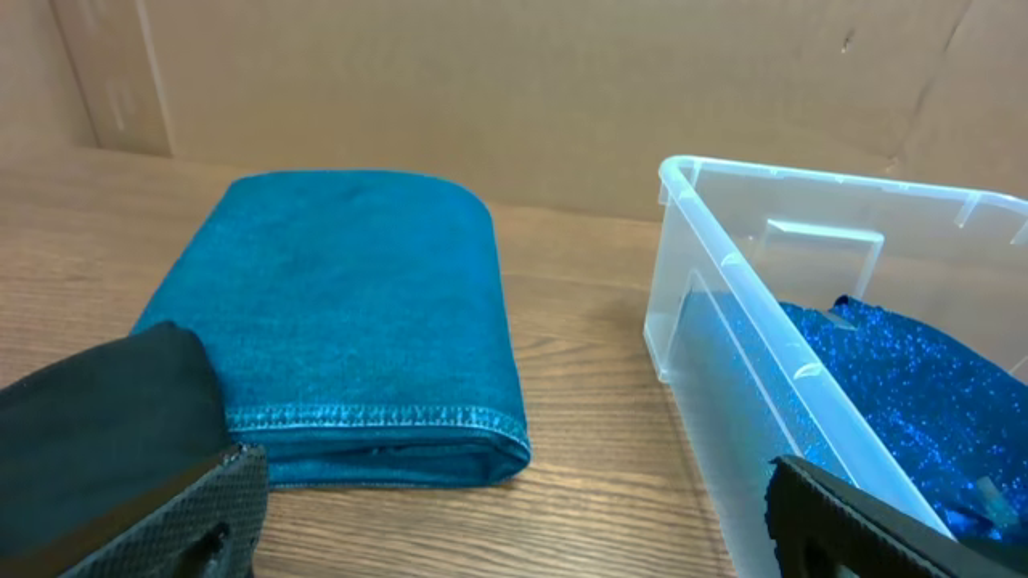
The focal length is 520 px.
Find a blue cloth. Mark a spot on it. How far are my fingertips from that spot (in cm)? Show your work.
Where the fingertips would meet: at (512, 474), depth ≈ 9.5 cm
Blue cloth: at (333, 289), depth ≈ 32.0 cm
Ahead = object depth - fingertip depth = 32.0 - 9.5 = 22.5 cm
Right of the fingertips ≈ -11.2 cm
Down from the fingertips ≈ -3.4 cm
Straight-line distance = √(ahead² + right² + down²) = √(22.5² + (-11.2)² + (-3.4)²) = 25.4 cm
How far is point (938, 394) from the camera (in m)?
0.310
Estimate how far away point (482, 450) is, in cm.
26.3
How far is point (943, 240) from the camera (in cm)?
39.4
